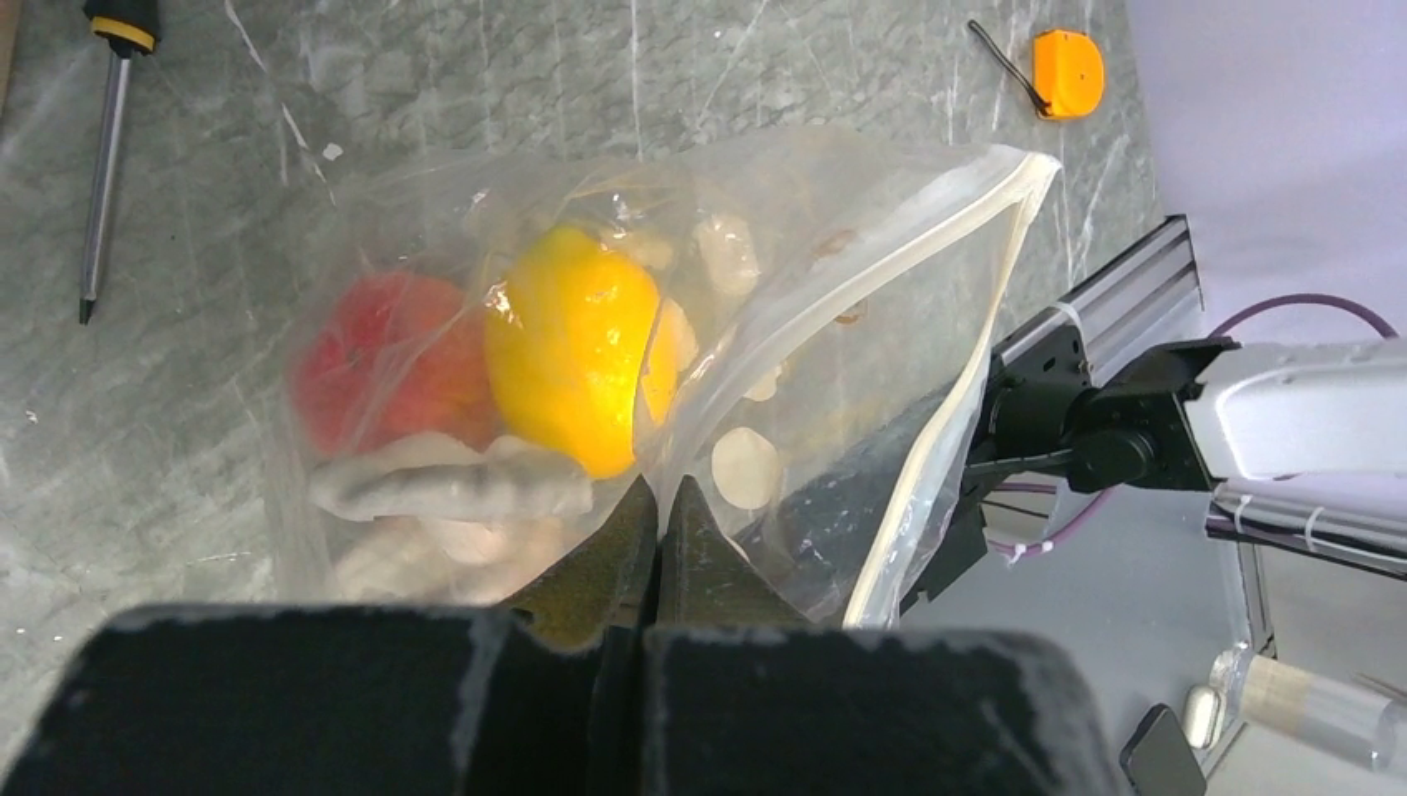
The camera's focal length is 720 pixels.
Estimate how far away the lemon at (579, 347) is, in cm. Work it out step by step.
Physical size ≈ 6.4 cm
Endpoints: (527, 439), (630, 260)
Size in pixels = √((630 − 527)² + (439 − 260)²) = 207 px
Depth = focal length × physical size ÷ size in pixels = 720 × 6.4 ÷ 207 = 22.3 cm
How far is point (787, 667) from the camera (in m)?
0.03
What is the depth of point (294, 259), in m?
0.28
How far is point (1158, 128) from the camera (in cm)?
60.1
